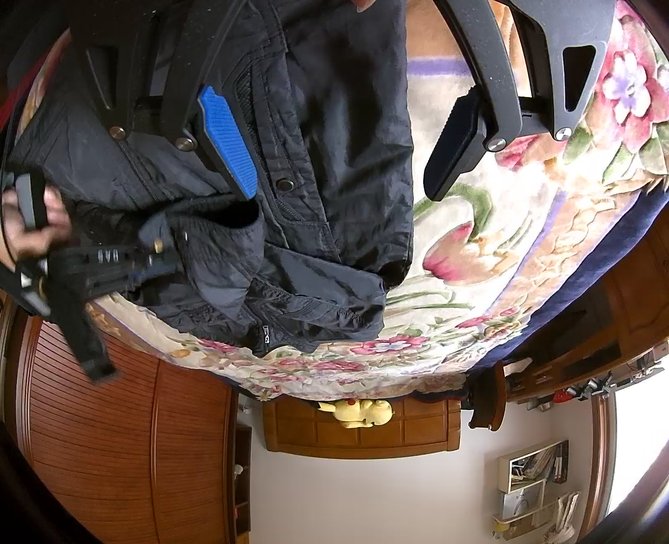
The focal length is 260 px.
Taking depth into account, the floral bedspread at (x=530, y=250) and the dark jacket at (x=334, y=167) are 30.0 cm apart.
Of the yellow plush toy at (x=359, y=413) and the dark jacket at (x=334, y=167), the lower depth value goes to the dark jacket.
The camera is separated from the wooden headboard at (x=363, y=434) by 144.0 cm.
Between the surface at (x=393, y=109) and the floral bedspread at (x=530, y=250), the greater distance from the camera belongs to the floral bedspread at (x=530, y=250).
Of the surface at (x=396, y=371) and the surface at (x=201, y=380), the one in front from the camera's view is the surface at (x=396, y=371).
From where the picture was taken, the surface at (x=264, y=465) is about 144.6 cm away.
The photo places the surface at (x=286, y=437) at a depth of 151.8 cm.
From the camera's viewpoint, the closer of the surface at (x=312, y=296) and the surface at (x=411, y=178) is the surface at (x=411, y=178).
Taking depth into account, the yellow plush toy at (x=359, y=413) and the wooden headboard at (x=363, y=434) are 26.4 cm apart.
